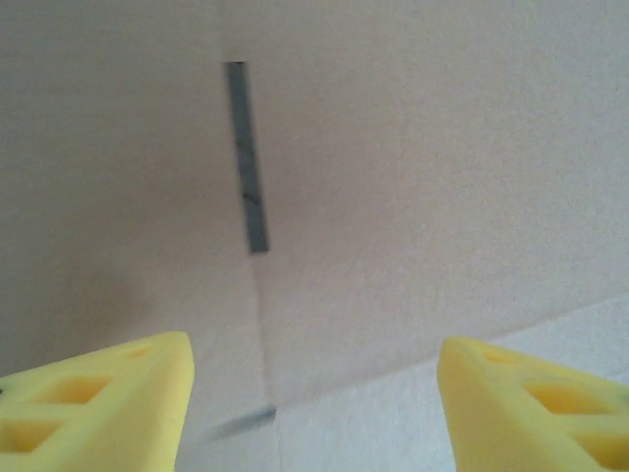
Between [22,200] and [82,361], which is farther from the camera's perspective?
[22,200]

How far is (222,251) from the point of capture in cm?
15.0

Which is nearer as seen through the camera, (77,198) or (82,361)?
(82,361)

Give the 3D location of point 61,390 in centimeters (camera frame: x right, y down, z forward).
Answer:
(-4.6, 2.9, 7.0)

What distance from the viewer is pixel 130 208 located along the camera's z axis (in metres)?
0.127

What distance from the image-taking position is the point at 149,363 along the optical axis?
0.246 ft

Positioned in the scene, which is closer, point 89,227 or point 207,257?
point 89,227

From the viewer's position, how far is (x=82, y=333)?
11.8 cm

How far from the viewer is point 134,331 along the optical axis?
0.422 ft

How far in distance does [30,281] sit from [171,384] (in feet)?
0.195

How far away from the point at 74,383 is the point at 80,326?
0.054 metres

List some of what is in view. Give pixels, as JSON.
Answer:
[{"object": "dark slit", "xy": [247, 158]}]

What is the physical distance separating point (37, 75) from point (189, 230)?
6.4 cm

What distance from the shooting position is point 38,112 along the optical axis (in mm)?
109

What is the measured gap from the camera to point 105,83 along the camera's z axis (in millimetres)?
121

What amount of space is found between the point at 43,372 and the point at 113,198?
6.6 cm

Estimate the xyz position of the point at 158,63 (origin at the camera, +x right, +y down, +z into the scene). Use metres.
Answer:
(-0.053, -0.059, 0.132)

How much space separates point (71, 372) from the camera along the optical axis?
7.1 cm
